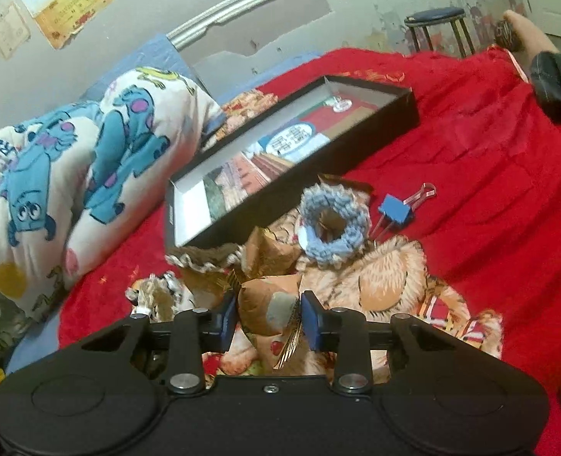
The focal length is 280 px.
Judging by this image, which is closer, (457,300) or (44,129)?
(457,300)

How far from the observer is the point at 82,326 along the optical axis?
1.049ft

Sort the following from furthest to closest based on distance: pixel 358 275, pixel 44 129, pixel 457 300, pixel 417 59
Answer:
pixel 44 129
pixel 417 59
pixel 358 275
pixel 457 300

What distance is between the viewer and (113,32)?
847mm

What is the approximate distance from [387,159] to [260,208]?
0.138 meters

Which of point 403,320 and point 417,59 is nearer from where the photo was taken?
point 403,320

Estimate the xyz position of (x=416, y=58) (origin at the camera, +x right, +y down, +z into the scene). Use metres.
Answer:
(0.273, -0.334, 0.450)

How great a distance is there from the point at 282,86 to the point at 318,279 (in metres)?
0.577

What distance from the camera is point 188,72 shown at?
3.428 feet

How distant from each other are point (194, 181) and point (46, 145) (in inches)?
13.36

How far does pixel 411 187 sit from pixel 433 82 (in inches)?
7.57

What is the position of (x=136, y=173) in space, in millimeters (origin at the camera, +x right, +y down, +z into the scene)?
(-248, -95, 447)

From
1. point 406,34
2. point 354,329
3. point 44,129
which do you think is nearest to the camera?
point 354,329

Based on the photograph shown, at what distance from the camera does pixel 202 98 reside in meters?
0.620

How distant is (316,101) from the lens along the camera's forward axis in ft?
1.434

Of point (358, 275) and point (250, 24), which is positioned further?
point (250, 24)

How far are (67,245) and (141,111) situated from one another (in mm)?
291

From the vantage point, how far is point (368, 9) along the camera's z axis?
107.5 cm

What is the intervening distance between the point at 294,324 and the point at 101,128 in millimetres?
519

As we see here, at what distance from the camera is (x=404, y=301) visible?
161mm

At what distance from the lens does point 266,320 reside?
13.1 cm

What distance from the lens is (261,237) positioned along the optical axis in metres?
0.213

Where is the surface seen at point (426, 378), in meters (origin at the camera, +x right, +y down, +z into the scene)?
(0.034, 0.034, 0.053)
